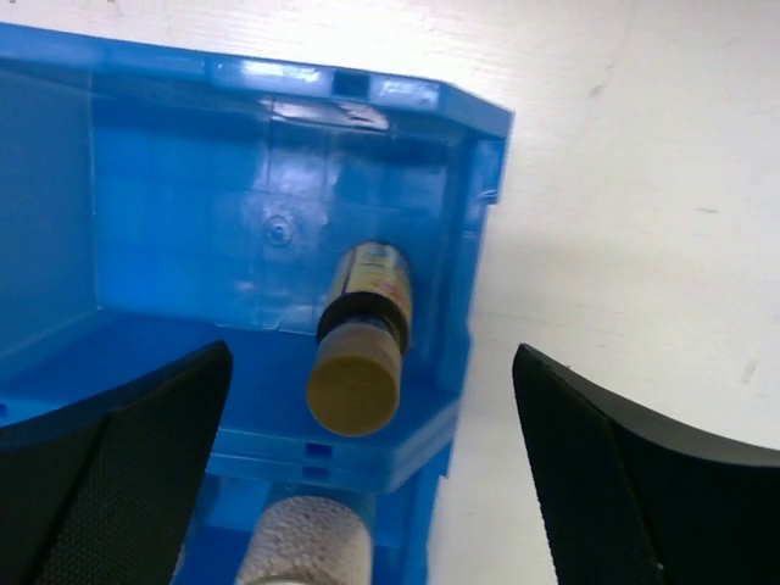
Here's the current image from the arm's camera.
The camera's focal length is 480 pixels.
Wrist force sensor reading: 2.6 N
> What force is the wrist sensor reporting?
The wrist sensor is reporting a force of 2.6 N.
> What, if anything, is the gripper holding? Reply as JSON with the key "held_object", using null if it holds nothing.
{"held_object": null}
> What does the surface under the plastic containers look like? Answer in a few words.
A pale, whitish, scuffed surface
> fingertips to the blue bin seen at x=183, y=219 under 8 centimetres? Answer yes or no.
No
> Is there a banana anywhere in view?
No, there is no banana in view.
